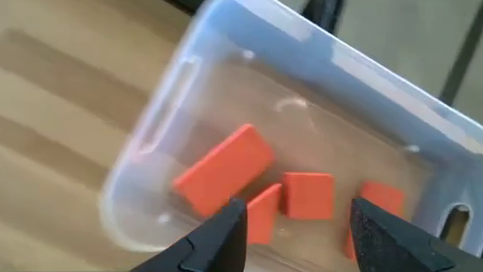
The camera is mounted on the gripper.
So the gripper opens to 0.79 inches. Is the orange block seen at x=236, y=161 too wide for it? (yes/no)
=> yes
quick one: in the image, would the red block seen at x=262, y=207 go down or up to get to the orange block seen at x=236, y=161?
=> up
